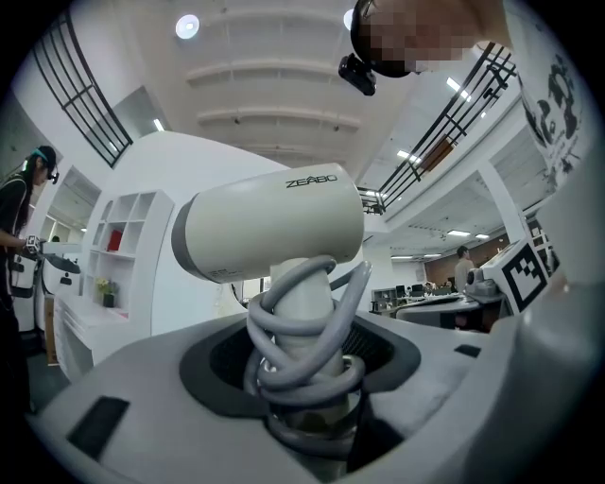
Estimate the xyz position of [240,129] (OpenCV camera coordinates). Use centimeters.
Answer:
(-209.5, -379.4, 384.6)

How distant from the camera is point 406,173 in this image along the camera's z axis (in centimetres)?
283.2

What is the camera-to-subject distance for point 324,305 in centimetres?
8.5

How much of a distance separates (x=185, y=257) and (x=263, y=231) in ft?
0.238

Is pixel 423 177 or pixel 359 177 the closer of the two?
pixel 423 177

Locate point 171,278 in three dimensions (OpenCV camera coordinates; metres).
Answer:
(-1.146, 0.323, 0.966)

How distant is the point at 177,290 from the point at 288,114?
507.3 centimetres

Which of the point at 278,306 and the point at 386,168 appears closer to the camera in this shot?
the point at 278,306

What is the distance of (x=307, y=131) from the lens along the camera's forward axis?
4113 millimetres

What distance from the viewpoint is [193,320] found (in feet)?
2.889

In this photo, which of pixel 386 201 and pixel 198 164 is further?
pixel 386 201

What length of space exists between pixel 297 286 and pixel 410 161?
13.189ft

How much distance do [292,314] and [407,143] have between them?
6.005m

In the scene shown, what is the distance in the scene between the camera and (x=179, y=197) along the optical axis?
1.217 meters

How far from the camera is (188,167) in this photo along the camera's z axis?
135.4 cm

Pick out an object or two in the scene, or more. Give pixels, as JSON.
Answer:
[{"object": "grey cord", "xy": [305, 352]}]

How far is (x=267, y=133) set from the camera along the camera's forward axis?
4.125 meters

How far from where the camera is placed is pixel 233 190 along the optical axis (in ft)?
0.325
